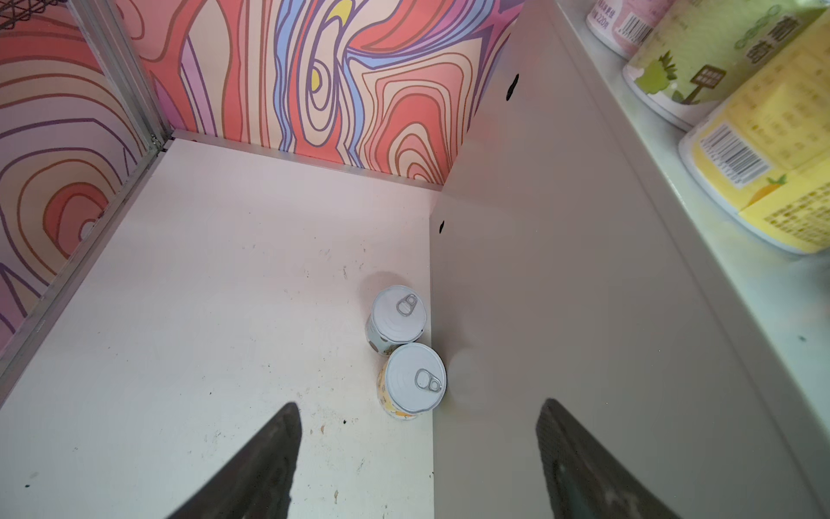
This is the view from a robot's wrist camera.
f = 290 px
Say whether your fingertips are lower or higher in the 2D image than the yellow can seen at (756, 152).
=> Lower
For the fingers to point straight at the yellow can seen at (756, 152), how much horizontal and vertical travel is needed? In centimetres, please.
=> Right 14.3 centimeters / up 6.9 centimeters
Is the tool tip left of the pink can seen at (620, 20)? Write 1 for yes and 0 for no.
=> 1
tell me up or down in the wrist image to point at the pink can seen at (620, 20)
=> Up
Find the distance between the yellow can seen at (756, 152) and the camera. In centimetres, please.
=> 12.1 centimeters
